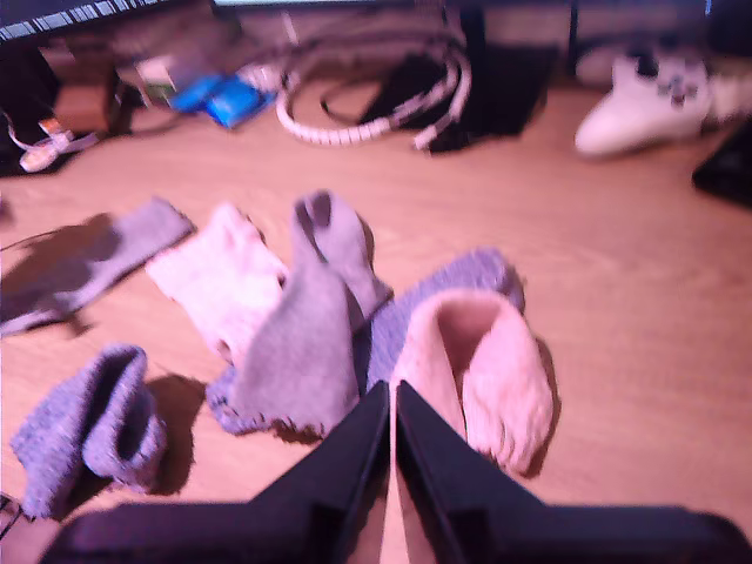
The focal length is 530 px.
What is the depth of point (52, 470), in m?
0.322
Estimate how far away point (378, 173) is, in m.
0.519
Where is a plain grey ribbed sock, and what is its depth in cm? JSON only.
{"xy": [296, 381], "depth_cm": 31.8}
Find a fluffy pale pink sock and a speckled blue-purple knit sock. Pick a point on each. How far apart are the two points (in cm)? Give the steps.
Fluffy pale pink sock: pixel (223, 275), depth ≈ 45.9 cm
Speckled blue-purple knit sock: pixel (98, 417), depth ≈ 33.4 cm
Gap in the image plane ≈ 10.0 cm
Depth gap = 45.9 - 33.4 = 12.5 cm
Total distance = √(gap in the image plane² + depth gap²) = √(10.0² + 12.5²) = 16.0 cm
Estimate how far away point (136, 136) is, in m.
0.675
